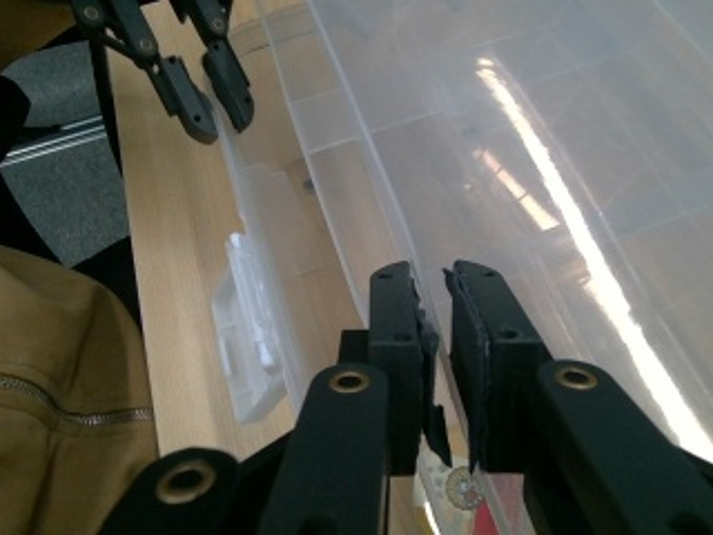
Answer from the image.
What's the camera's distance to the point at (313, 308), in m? The depth is 0.294 metres.
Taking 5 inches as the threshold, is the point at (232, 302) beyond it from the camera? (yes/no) Yes.
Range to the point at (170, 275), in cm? Its depth is about 32.4 centimetres.
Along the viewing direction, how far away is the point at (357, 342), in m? Roughly 0.085 metres from the viewpoint.
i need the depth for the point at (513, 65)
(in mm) 231 millimetres, roughly.
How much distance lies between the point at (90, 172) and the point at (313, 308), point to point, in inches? Roughly 46.7 inches.
